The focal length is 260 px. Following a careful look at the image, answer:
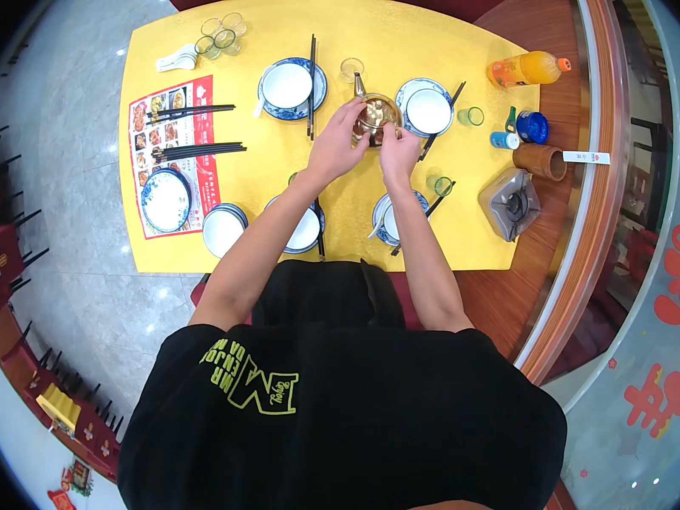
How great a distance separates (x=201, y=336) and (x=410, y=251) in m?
0.34

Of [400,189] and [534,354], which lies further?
[534,354]

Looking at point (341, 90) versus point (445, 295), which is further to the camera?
point (341, 90)

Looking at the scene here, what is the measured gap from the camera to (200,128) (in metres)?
0.54

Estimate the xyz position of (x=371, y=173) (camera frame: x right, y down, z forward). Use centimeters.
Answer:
(7.9, -21.2, 64.9)

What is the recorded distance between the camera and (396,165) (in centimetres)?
41.5

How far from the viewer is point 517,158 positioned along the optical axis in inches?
24.34

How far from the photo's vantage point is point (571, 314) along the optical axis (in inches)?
21.40

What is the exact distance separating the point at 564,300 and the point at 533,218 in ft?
0.91

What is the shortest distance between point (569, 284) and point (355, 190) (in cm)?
67.3

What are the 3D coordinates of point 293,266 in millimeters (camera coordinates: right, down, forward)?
(-108, 27, 605)

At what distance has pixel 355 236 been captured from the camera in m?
0.70

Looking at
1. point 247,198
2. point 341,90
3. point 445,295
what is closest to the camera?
point 445,295

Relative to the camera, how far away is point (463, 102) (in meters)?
0.56

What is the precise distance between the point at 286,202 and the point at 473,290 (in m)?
0.98

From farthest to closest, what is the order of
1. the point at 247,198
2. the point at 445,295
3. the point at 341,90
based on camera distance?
1. the point at 247,198
2. the point at 341,90
3. the point at 445,295

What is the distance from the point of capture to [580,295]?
1.693 feet

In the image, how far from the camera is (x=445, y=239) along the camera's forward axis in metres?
0.72

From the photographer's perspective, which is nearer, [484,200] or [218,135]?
[218,135]

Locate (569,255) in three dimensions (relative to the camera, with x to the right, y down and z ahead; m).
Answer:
(0.655, -0.003, 0.534)

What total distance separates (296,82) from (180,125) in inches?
12.74

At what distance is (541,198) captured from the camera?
2.171ft

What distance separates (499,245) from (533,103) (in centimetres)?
52.1
